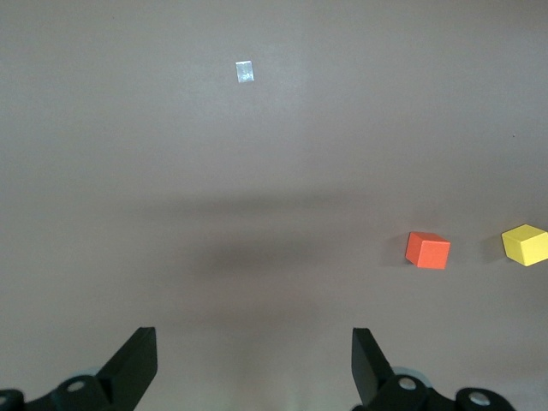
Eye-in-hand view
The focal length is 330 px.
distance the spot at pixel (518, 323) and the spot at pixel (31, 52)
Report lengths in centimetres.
97.5 centimetres
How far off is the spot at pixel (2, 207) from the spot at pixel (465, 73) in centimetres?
78.3 centimetres
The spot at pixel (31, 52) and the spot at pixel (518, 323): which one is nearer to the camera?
the spot at pixel (31, 52)
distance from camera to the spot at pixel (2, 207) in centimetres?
53.2 centimetres
